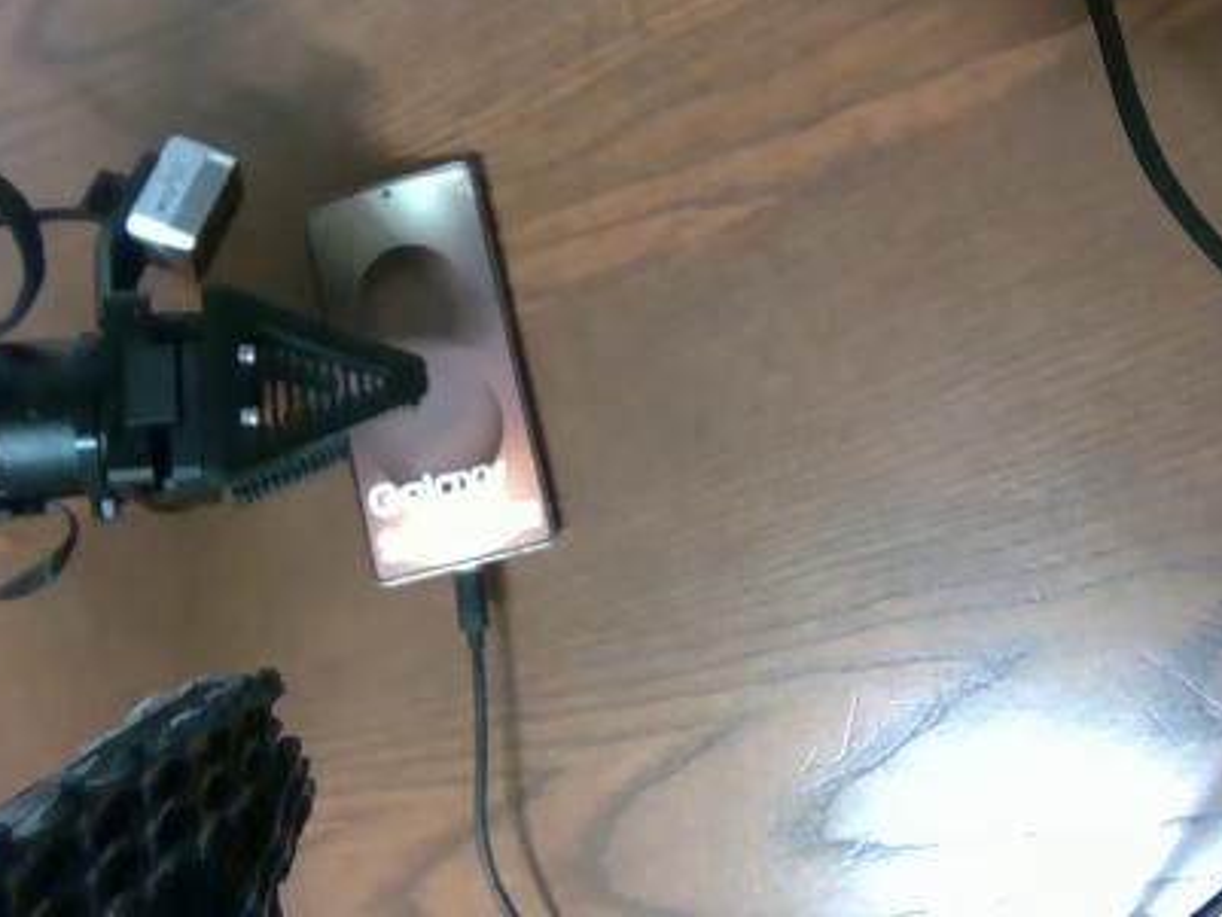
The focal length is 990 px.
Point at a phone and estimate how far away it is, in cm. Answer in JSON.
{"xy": [449, 470], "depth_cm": 41.2}
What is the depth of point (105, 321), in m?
0.32
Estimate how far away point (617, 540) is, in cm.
39.3
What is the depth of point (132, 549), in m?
0.48
